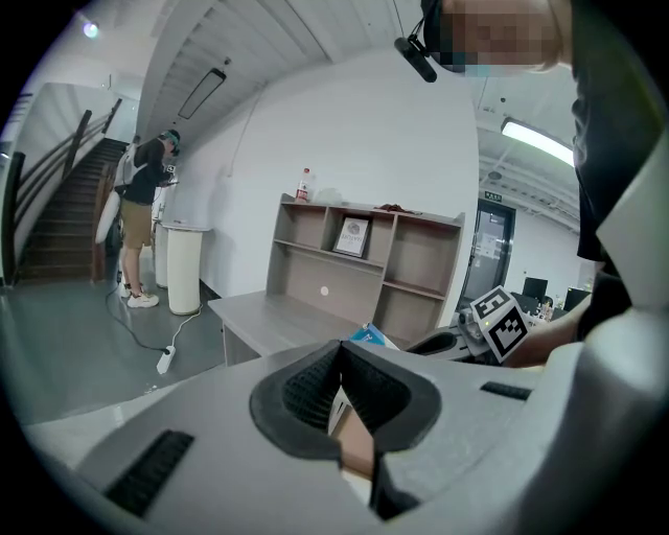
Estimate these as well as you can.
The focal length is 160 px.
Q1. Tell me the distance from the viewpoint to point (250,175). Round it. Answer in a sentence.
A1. From the lens, point (250,175) is about 109cm away.

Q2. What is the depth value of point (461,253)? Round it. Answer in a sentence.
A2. Point (461,253) has a depth from the camera of 57cm.

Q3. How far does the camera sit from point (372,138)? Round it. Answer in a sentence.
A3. From the viewpoint of this photo, point (372,138) is 70cm away.

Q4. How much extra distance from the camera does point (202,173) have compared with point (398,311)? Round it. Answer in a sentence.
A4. The depth of point (202,173) exceeds that of point (398,311) by 86cm.

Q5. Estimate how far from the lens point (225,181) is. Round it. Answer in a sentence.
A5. Point (225,181) appears at a camera distance of 126cm.

